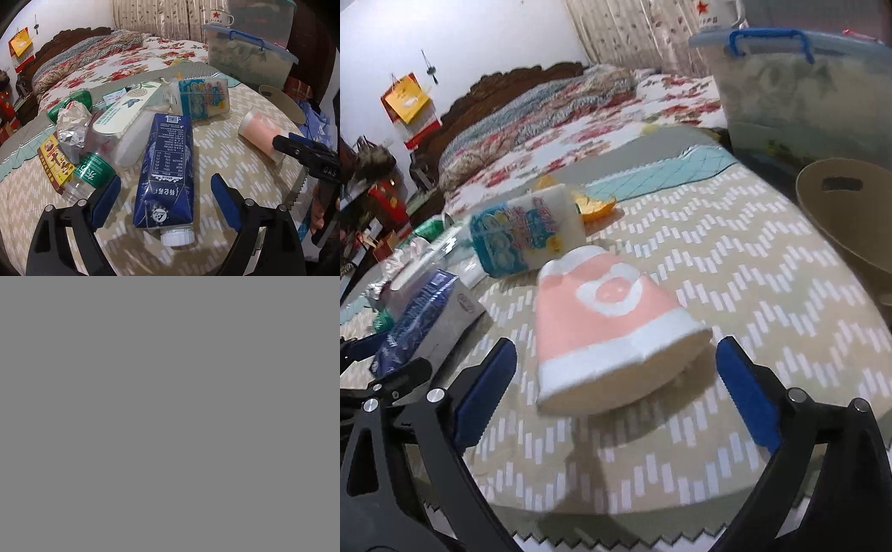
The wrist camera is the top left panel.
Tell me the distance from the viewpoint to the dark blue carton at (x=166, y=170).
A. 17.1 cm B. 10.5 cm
B.
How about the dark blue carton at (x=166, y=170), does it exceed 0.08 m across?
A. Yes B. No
B.
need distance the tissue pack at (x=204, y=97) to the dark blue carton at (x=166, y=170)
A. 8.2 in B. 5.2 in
B.
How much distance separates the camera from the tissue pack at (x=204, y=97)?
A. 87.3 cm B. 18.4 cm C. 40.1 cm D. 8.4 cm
B.
